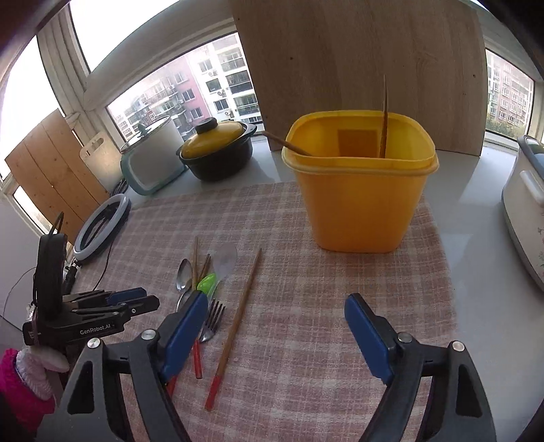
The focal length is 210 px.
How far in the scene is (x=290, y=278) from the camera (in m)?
0.253

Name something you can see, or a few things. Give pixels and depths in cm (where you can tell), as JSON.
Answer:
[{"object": "square yellow plastic holder", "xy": [360, 197], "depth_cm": 16.6}, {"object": "pink-and-white checked tablecloth", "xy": [340, 306]}]

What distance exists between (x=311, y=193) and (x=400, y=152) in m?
0.131

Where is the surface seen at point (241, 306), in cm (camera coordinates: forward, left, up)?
(24.1, 3.9, -8.5)

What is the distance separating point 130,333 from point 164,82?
67.2 centimetres

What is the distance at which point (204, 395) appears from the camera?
179mm

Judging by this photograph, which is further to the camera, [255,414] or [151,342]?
[255,414]

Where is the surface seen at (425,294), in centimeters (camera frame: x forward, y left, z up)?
(18.9, -17.6, -6.8)

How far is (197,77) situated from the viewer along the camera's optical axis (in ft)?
1.463

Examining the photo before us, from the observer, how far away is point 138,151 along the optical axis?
398mm

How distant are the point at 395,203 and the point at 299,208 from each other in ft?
0.571

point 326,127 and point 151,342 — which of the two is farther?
point 326,127

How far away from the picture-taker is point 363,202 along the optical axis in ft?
0.557

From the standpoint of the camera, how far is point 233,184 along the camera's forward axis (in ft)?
1.341

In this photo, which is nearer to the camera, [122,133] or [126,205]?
[126,205]

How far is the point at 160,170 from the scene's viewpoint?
0.462 m

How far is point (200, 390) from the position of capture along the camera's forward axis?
184mm

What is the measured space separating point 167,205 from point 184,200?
49 millimetres
